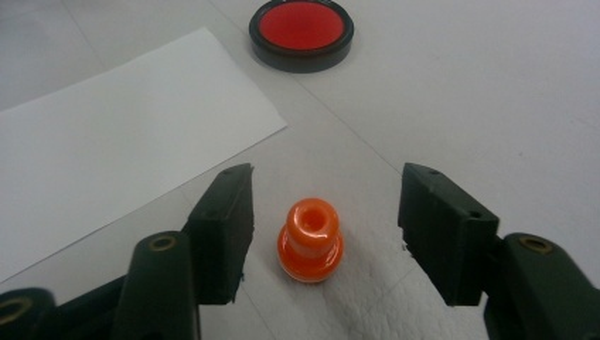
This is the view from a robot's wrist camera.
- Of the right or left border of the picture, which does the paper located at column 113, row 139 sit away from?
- right
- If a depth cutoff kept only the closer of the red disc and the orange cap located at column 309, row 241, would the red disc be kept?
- no
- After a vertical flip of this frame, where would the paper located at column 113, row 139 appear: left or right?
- left
